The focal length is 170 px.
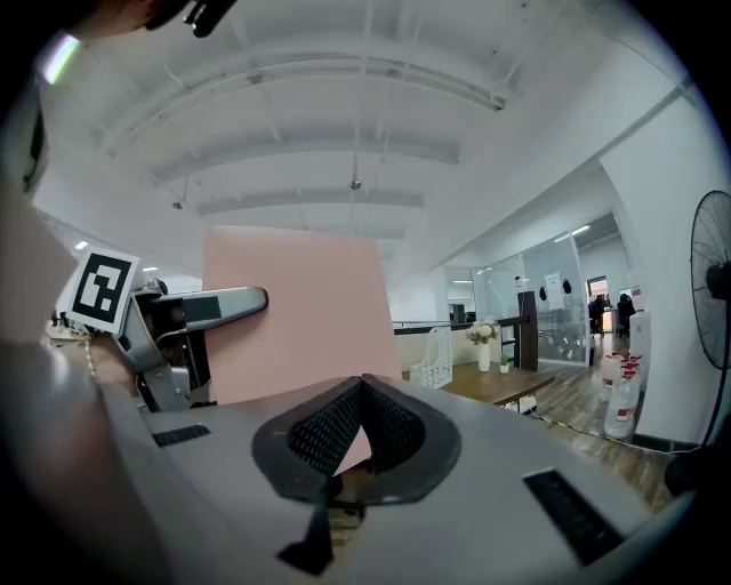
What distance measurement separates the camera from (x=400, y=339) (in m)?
1.16

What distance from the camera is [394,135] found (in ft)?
6.60

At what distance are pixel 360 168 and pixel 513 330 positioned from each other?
10.861 feet

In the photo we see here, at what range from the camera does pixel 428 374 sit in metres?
0.76

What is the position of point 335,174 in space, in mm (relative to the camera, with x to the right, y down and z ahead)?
(-541, -2139, 2809)

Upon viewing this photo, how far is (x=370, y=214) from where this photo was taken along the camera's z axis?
13.347ft

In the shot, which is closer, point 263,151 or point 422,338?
point 422,338

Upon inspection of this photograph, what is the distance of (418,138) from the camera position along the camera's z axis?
203.8cm

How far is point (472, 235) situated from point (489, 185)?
0.74 m

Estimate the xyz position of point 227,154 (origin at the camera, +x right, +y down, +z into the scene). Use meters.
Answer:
(-2.153, -2.134, 1.855)

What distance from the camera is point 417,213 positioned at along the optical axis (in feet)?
12.98

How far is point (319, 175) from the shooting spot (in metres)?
2.81

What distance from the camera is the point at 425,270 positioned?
379.7 cm

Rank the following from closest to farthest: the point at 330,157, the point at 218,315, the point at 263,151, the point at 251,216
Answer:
the point at 218,315 < the point at 263,151 < the point at 330,157 < the point at 251,216

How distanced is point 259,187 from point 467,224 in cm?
389.4

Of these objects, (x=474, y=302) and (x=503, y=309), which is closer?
(x=503, y=309)

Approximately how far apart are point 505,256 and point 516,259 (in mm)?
275

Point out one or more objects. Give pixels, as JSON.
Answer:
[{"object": "white mesh file holder", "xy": [434, 357]}, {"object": "folder", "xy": [298, 307]}]
